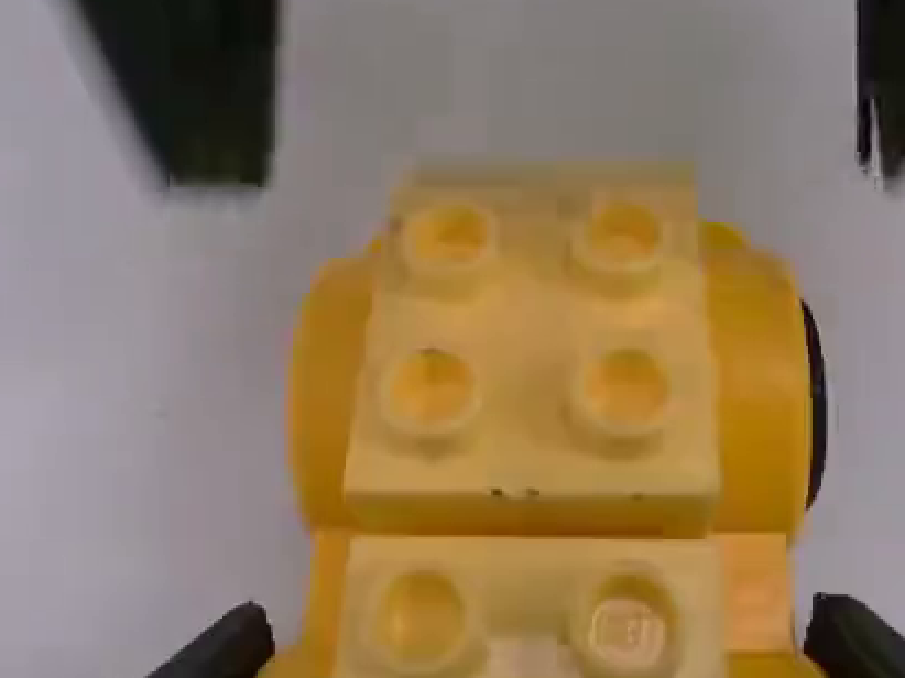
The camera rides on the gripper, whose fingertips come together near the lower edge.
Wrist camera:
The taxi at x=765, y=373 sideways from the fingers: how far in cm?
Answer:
right by 2.2 centimetres
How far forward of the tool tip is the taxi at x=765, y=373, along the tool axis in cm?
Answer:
0.6 centimetres
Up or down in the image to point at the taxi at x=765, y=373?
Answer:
up
